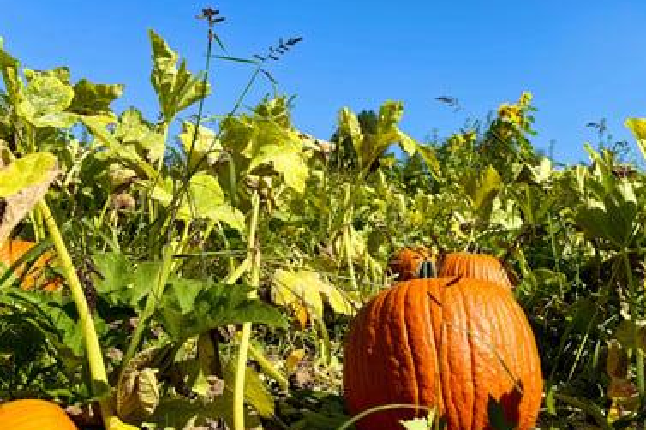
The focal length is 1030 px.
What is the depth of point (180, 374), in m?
1.706
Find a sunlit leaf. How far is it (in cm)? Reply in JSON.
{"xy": [211, 309], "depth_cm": 145.8}
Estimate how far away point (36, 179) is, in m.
1.287
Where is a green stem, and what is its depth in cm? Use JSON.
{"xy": [247, 324], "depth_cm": 172.3}
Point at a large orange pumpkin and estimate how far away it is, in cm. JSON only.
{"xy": [442, 360], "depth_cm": 177.9}
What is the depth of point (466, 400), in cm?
176.8
